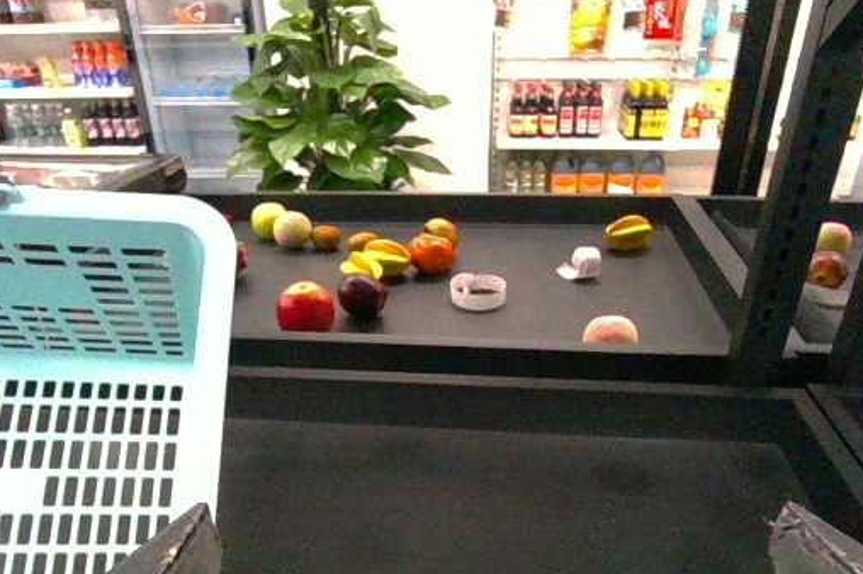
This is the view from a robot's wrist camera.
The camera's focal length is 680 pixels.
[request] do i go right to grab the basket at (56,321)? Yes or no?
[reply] no
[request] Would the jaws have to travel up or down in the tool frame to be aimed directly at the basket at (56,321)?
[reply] down
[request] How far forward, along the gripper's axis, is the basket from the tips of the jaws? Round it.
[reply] 0.31 m
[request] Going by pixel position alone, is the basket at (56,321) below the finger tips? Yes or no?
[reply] no
